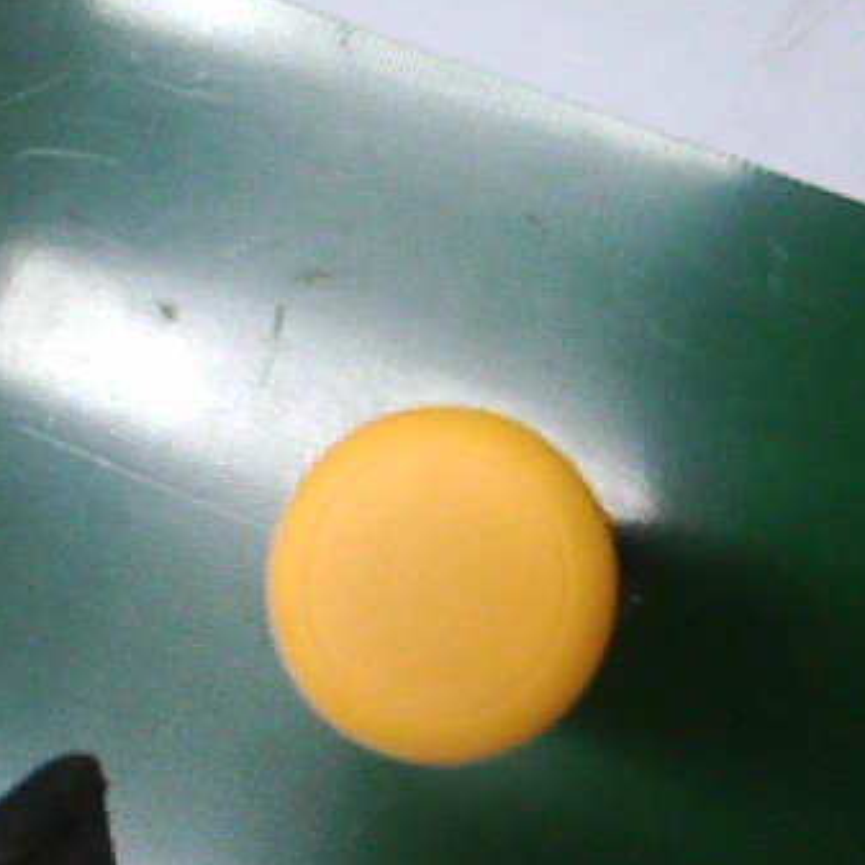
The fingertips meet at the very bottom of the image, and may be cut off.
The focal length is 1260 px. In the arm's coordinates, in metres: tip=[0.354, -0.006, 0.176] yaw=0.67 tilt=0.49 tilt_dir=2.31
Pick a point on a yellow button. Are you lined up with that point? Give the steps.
Yellow button: pixel (445, 560)
Going straight down, the gripper lands at: (563, 759)
Error right in the image ≈ -0.010 m
Error up in the image ≈ 0.026 m
Image right, in the arm's axes = (cos(yaw), sin(yaw)) = (cos(0.67), sin(0.67)) = (0.784, 0.621)
Image up, in the arm's axes = (-sin(yaw), cos(yaw)) = (-0.621, 0.784)
Move = error right × image right + error up × image up = -0.010 × (0.784, 0.621) + 0.026 × (-0.621, 0.784) = (-0.024, 0.014) m
New position = tip + move = (0.354, -0.006) + (-0.024, 0.014) = (0.330, 0.008) m
Length of the move = √((-0.024)² + 0.014²) = 0.028 m
Lined up (within 0.02 m)? 0.028 ≥ 0.02, so no
